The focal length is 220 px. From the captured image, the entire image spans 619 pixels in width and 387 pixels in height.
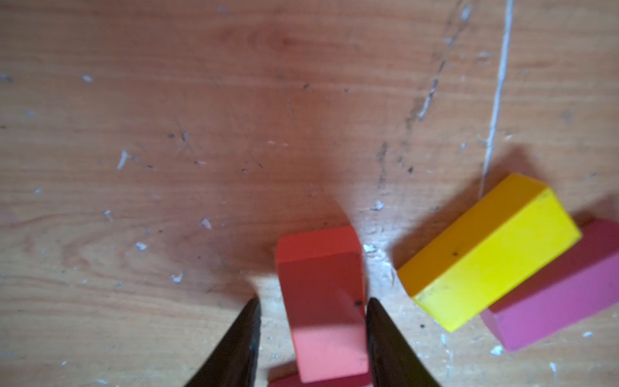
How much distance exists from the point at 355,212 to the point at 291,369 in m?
0.087

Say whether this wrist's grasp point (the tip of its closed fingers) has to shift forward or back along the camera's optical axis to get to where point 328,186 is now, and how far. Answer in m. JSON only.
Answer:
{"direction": "back", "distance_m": 0.017}

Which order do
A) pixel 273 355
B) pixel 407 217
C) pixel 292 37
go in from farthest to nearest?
pixel 273 355 > pixel 407 217 > pixel 292 37

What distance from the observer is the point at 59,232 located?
0.078 metres

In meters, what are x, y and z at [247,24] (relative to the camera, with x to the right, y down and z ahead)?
(-0.018, -0.043, 0.061)

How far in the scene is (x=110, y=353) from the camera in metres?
0.099

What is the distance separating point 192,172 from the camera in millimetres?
74

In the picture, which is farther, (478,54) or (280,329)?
(280,329)

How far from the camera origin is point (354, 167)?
7.7cm

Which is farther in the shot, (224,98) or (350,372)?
(350,372)

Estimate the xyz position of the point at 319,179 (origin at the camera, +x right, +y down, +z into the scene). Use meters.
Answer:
(0.002, -0.003, 0.078)

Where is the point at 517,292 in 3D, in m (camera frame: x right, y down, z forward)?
(0.081, 0.039, 0.086)

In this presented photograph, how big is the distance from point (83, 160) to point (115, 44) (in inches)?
1.44

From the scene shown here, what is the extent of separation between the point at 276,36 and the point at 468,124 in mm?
68

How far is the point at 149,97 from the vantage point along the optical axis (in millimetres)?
66

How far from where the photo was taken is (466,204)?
0.279 feet

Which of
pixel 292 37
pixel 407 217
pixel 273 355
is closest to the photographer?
pixel 292 37

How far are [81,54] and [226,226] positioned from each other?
0.204ft

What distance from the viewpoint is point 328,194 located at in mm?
80

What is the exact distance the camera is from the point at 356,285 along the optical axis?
0.075 metres

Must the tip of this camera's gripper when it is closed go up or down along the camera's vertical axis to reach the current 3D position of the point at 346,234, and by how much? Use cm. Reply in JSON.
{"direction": "up", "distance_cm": 3.4}

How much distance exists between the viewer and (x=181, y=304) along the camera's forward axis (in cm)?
9.3

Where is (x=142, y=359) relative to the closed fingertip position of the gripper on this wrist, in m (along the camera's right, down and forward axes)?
(-0.080, 0.026, 0.007)

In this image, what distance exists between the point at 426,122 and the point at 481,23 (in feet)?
0.096

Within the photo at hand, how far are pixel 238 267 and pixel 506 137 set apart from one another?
11.0 centimetres

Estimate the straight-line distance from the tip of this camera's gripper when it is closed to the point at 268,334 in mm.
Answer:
26

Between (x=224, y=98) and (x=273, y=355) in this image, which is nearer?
(x=224, y=98)
